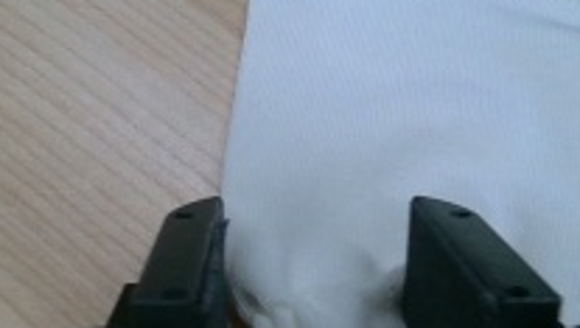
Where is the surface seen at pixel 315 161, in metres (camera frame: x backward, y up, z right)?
(-0.113, 0.000, 0.005)

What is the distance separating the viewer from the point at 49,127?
125 mm

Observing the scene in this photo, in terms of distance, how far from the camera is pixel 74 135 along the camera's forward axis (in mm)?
124

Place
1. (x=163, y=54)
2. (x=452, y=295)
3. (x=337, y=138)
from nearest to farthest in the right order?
(x=452, y=295)
(x=337, y=138)
(x=163, y=54)

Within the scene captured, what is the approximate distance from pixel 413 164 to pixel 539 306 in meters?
0.050

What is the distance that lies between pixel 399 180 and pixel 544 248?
2.7cm

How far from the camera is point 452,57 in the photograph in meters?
0.135

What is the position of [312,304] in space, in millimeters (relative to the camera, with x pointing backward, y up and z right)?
(-91, -21, 3)

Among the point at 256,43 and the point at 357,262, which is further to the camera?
the point at 256,43

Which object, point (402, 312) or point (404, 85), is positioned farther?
point (404, 85)

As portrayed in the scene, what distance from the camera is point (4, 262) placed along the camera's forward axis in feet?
0.356

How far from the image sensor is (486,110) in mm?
124

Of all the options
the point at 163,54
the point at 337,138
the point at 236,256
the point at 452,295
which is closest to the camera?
the point at 452,295

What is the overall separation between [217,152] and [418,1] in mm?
64

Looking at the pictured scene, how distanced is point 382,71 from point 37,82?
0.242 ft

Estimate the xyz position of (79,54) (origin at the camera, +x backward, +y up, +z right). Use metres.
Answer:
(-0.135, 0.024, -0.047)

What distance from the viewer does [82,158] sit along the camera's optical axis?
122 millimetres

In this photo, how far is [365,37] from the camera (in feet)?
0.450

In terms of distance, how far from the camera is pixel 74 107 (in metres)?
0.128

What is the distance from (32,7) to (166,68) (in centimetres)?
3.6

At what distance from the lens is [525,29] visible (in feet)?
0.480

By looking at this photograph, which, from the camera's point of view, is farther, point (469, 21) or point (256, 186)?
point (469, 21)
